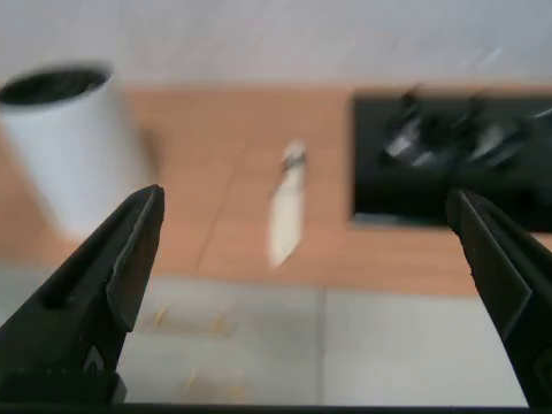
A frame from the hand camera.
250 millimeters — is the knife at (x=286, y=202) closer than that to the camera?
No
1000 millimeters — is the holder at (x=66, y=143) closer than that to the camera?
Yes
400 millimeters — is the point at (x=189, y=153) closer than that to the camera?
No
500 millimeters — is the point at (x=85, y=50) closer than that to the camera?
No
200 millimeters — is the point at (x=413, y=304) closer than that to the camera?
No
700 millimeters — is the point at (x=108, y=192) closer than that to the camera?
Yes
